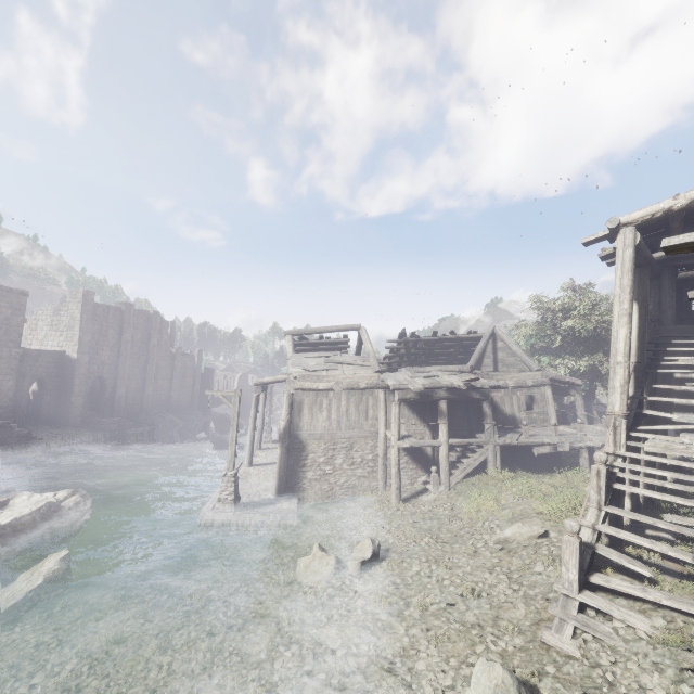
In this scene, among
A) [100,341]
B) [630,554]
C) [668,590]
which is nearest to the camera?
[668,590]

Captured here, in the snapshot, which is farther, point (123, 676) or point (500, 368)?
point (500, 368)

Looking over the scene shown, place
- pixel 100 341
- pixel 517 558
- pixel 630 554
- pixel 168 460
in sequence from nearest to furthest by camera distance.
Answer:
pixel 630 554 < pixel 517 558 < pixel 168 460 < pixel 100 341

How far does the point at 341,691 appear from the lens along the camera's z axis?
615 centimetres

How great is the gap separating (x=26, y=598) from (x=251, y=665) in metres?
6.88

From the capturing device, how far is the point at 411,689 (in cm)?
598

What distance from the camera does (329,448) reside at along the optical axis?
17.6 meters

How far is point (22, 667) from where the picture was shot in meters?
7.29

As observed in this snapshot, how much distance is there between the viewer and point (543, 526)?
10.4 meters

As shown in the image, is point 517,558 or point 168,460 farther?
point 168,460

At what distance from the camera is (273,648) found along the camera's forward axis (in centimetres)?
736

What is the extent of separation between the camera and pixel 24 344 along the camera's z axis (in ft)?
109

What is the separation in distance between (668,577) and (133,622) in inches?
488

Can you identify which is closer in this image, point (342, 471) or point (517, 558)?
point (517, 558)

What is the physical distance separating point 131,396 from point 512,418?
39.1 meters

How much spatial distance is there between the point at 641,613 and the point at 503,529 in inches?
195

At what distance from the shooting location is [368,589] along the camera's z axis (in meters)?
9.20

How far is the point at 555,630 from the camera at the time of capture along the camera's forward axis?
649cm

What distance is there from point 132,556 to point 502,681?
1203cm

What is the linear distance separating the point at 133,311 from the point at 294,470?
3201 centimetres

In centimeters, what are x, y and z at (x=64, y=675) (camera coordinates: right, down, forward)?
(-573, 666, 704)

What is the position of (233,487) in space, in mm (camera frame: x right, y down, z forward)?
(-4909, 6083, 15031)

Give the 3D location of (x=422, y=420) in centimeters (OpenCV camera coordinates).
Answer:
(398, 387, 1833)
